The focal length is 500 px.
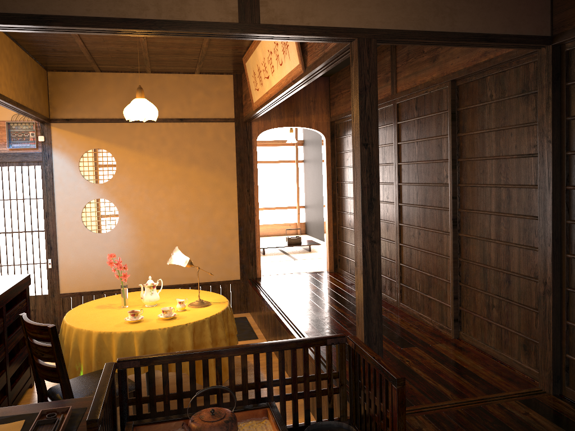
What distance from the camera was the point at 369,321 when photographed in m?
2.59

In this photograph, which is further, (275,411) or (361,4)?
(361,4)

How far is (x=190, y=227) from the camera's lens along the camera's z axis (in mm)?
6196

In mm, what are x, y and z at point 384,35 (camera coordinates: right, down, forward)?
(498, -849, 2545)

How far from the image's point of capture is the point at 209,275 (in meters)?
6.28

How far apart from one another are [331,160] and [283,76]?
2706mm

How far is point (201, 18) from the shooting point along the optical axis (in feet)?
7.66

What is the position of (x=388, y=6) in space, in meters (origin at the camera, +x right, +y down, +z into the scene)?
(0.52, -1.00, 2.55)

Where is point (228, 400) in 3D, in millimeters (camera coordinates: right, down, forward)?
(-467, 1571, 3921)

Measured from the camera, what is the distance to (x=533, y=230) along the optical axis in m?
3.08

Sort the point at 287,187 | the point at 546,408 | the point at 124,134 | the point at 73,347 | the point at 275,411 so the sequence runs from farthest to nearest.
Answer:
the point at 287,187 → the point at 124,134 → the point at 73,347 → the point at 546,408 → the point at 275,411

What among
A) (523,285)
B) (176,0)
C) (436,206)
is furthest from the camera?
(436,206)

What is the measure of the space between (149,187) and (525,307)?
439 cm

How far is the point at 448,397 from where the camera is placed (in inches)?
114

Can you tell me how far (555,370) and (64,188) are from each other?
522 centimetres

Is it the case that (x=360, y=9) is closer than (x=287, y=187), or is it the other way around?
(x=360, y=9)

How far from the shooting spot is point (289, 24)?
2426 mm

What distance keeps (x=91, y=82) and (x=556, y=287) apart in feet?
17.2

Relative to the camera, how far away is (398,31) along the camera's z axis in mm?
2561

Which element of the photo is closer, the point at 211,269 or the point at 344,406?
the point at 344,406

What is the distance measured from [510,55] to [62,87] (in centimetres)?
483

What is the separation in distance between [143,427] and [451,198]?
2.75 m

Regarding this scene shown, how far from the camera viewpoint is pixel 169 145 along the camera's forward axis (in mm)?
6092
